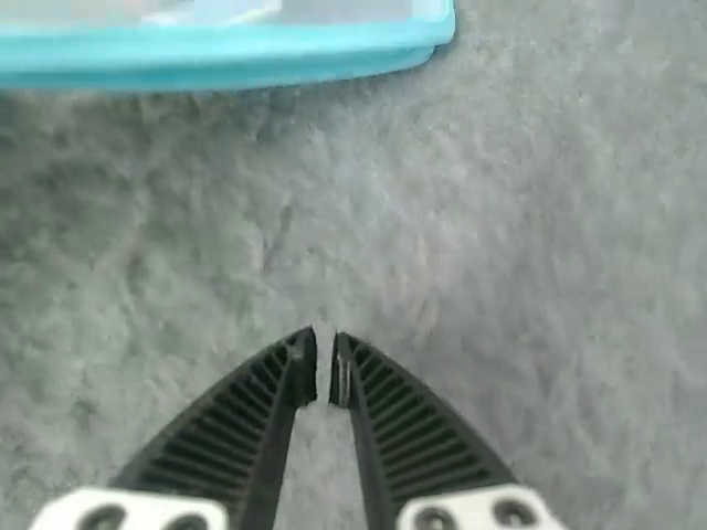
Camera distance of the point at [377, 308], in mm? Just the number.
207
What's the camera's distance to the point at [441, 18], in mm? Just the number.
230
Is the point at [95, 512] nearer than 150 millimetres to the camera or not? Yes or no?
yes
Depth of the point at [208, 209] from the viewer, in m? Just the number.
0.197
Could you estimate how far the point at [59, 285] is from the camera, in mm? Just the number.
181
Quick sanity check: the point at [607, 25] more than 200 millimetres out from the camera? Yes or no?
yes
